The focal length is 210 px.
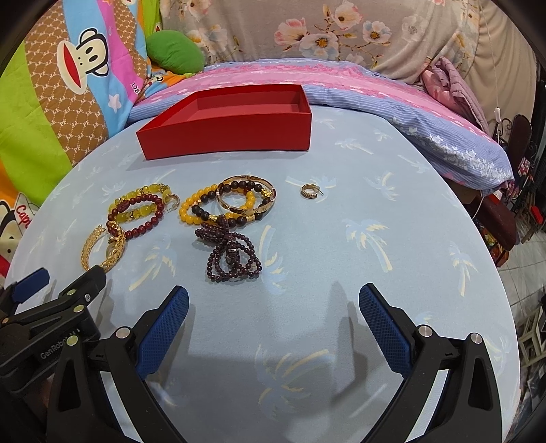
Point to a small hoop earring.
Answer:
[308,192]

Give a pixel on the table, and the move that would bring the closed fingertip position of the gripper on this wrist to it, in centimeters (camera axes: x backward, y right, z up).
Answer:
(391,177), offset (-9.0, 13.9, 9.8)

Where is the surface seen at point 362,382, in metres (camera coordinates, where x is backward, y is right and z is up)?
(-0.090, 0.051, -0.089)

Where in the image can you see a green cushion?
(173, 51)

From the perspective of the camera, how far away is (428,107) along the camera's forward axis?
0.472 metres

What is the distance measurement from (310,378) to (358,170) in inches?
8.41

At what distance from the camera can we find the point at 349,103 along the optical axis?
1.263ft

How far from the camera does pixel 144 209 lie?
0.186 m

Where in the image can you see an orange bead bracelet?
[191, 213]

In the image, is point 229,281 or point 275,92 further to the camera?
point 275,92

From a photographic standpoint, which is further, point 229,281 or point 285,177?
point 285,177

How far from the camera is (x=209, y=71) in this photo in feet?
2.572

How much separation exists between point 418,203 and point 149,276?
266 mm

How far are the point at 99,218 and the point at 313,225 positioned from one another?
0.243 m

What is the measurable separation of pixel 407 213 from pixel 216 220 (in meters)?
0.179

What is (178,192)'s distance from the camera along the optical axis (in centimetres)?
20.9

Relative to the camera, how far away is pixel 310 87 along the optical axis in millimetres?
393

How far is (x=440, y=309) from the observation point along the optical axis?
0.370 ft

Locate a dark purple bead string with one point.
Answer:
(232,256)

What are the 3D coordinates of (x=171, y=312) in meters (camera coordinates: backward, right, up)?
(-0.092, -0.052, -0.042)

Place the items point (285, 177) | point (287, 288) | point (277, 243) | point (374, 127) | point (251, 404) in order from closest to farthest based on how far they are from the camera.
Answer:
point (251, 404) < point (287, 288) < point (277, 243) < point (285, 177) < point (374, 127)

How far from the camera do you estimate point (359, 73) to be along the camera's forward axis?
2.523 ft
